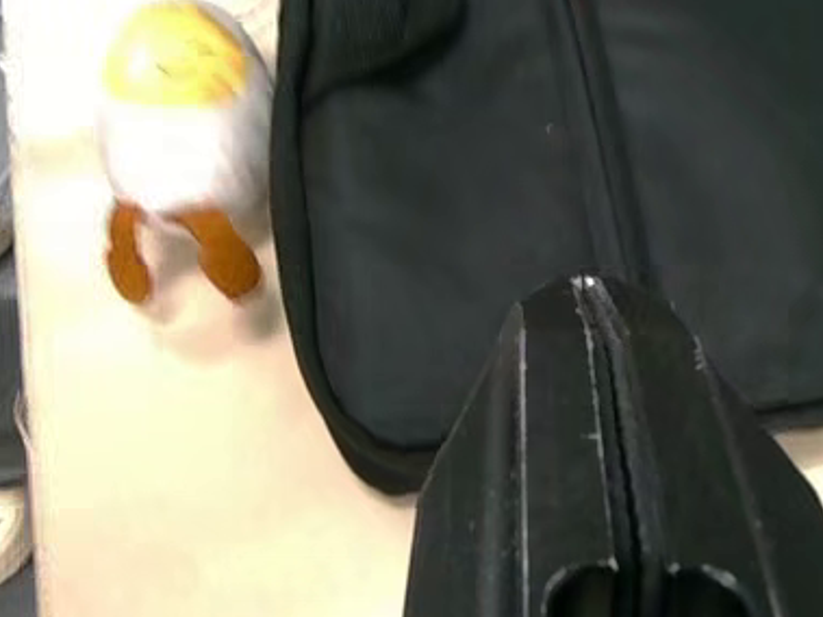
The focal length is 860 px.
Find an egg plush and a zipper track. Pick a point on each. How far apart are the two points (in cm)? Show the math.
Egg plush: pixel (185, 111), depth ≈ 23.8 cm
Zipper track: pixel (585, 83), depth ≈ 24.8 cm
Gap across the image ≈ 11.3 cm
Depth gap = 24.8 - 23.8 = 1.0 cm
Distance = √(gap across the image² + depth gap²) = √(11.3² + 1.0²) = 11.3 cm
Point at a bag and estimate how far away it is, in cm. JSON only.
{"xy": [672, 3], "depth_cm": 26.7}
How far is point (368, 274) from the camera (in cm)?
21.8
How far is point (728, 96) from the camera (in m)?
0.243
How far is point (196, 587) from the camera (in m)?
0.199
